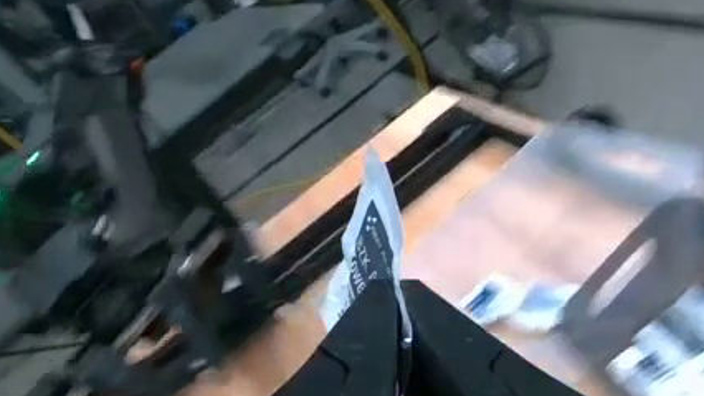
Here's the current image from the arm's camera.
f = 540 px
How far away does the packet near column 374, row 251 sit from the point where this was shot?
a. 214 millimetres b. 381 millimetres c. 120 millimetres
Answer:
c.
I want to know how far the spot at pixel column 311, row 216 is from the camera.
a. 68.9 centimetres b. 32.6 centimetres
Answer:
a.
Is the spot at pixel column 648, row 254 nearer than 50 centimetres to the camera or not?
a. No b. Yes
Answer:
b.
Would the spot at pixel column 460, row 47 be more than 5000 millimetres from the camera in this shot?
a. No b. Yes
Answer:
a.
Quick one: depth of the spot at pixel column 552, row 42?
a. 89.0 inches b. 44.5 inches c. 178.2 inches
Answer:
a.
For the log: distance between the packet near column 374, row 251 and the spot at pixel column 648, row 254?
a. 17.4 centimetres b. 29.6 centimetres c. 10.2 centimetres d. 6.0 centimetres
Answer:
b.
